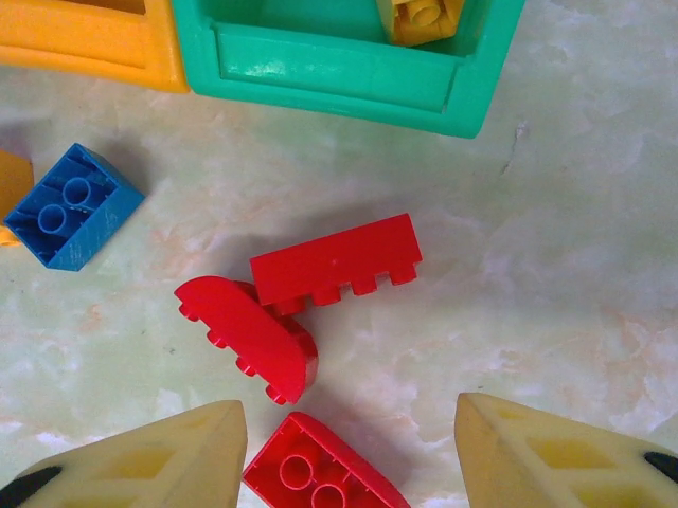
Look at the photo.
Right now, the orange bin @ <117, 39> is 17.1 centimeters from the gripper tips.
The gap between the jaw tips and the red lego brick @ <304, 466> is about 8.5 centimeters.
